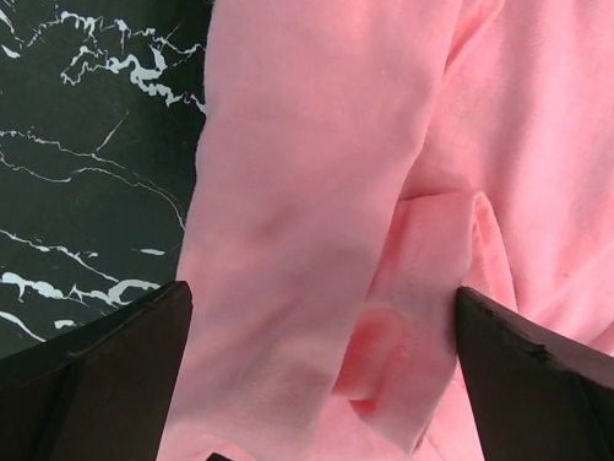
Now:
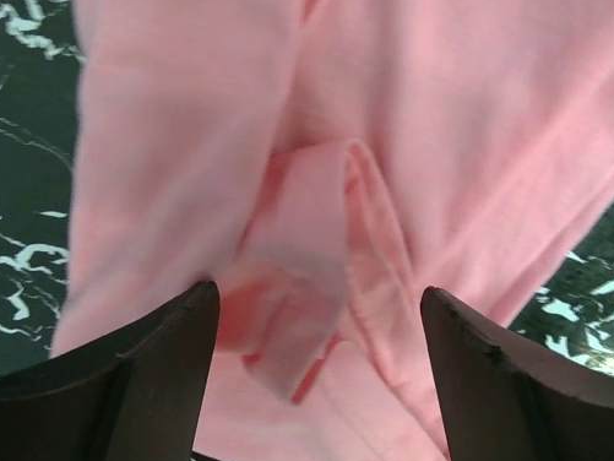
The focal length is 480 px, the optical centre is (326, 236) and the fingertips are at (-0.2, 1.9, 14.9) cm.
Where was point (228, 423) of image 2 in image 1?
[316, 456]
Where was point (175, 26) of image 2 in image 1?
[309, 81]
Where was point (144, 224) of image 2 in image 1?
[260, 269]
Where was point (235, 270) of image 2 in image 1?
[359, 317]
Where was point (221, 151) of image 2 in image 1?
[347, 202]
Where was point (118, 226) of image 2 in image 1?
[229, 266]
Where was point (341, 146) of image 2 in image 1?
[461, 196]
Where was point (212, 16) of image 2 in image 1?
[347, 73]
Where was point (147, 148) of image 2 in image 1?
[269, 196]
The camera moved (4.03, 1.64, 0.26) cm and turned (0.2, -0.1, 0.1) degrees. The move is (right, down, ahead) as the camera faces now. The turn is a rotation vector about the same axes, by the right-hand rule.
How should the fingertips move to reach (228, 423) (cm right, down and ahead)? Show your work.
Match in image 1: (316, 456)
Lens distortion: small
With the camera's turn undone = (316, 456) rotated by (-0.2, 0.1, -0.1) degrees = (317, 458)
Parallax in x = 317 - 228 = 89 px
Pixels from centre = 317 - 326 = -9 px
Depth = (focal length × move right - pixels from centre × move ahead) / parallax = (480 × 4.03 - (-9) × 0.26) / 89 = (1934.4 - (-2.34)) / 89 = 1936.74 / 89 = 21.8 cm
Right of the camera = (x - centre x) × depth / focal length = (228 - 326) × 21.8 / 480 = -4.5 cm
Down from the camera = (y - centre y) × depth / focal length = (423 - 236) × 21.8 / 480 = 8.5 cm
Offset = (right, down, depth) - fingertips = (-4.5, 8.5, 21.8) - (-0.2, 1.9, 14.9) = (-4.3, 6.6, 6.9) cm
Is that point where the fingertips would close? no
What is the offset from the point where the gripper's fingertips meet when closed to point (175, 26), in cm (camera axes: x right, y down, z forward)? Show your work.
Match in image 1: (309, 81)
Lens distortion: small
With the camera's turn undone = (309, 81) rotated by (-0.2, 0.1, -0.1) degrees = (310, 83)
Parallax in x = 310 - 175 = 135 px
Pixels from centre = 310 - 326 = -16 px
Depth = (focal length × move right - pixels from centre × move ahead) / parallax = (480 × 4.03 - (-16) × 0.26) / 135 = (1934.4 - (-4.16)) / 135 = 1938.56 / 135 = 14.4 cm
Right of the camera = (x - centre x) × depth / focal length = (175 - 326) × 14.4 / 480 = -4.5 cm
Down from the camera = (y - centre y) × depth / focal length = (26 - 236) × 14.4 / 480 = -6.3 cm
Offset = (right, down, depth) - fingertips = (-4.5, -6.3, 14.4) - (-0.2, 1.9, 14.9) = (-4.3, -8.2, -0.5) cm
Is that point where the fingertips would close? no
